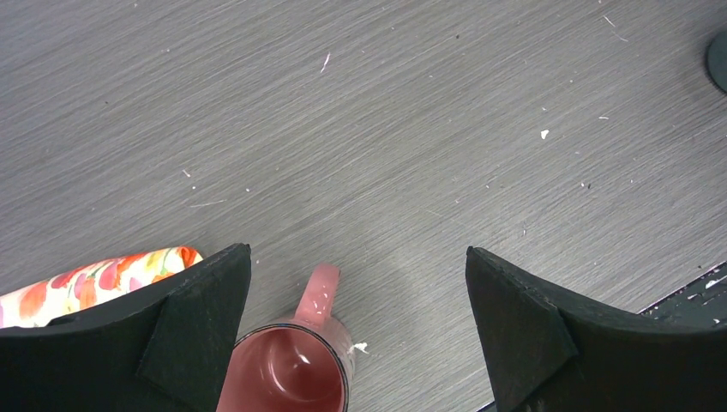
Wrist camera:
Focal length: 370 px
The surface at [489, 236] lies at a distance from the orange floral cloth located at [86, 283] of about 36.7 centimeters.
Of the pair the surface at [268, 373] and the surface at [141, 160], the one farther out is the surface at [141, 160].
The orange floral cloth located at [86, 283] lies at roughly 31.8 centimeters from the camera.
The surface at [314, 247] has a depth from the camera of 36.0 centimeters.
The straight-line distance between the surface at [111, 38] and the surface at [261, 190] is 25.0 centimeters.
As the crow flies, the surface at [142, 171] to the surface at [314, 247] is 19.6 centimeters.
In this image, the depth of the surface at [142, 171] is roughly 37.8 centimeters.
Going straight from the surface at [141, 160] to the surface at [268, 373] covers 25.1 centimeters.
